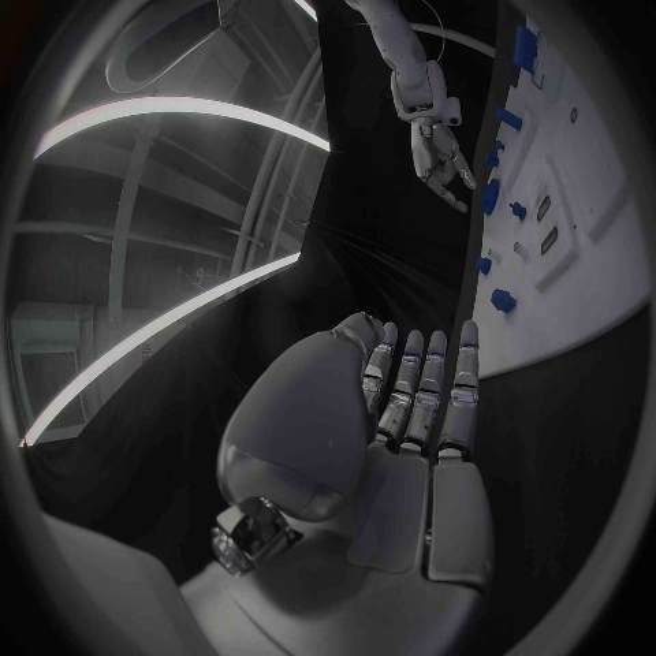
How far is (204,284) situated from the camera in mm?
2289

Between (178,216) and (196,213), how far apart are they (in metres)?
0.256

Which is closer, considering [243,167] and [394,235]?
[394,235]

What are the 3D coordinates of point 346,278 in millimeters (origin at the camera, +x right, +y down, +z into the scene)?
(108, -275, 1247)

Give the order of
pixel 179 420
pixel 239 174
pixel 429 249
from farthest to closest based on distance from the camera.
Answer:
1. pixel 239 174
2. pixel 429 249
3. pixel 179 420

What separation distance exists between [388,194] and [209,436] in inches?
63.29

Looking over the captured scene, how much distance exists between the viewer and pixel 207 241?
2111 millimetres

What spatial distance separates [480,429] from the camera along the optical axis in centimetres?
15.7

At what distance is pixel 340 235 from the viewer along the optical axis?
1.500 metres

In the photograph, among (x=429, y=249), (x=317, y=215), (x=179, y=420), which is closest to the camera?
(x=179, y=420)

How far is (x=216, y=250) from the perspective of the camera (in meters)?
2.323

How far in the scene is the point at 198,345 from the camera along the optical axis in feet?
2.561

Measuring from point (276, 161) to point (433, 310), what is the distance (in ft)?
9.710

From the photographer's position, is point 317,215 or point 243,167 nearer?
point 317,215

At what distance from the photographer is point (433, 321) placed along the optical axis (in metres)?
0.994

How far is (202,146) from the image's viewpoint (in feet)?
5.142

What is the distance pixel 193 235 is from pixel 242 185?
106.5 cm

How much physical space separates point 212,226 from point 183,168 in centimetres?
75.2

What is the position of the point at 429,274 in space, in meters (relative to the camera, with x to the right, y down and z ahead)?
(0.701, -0.309, 1.190)

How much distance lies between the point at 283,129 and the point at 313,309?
1.620 m

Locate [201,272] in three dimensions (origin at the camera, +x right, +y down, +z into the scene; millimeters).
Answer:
(-1772, -615, 2161)

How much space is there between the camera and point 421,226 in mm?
1177

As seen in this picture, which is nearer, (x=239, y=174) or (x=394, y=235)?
(x=394, y=235)
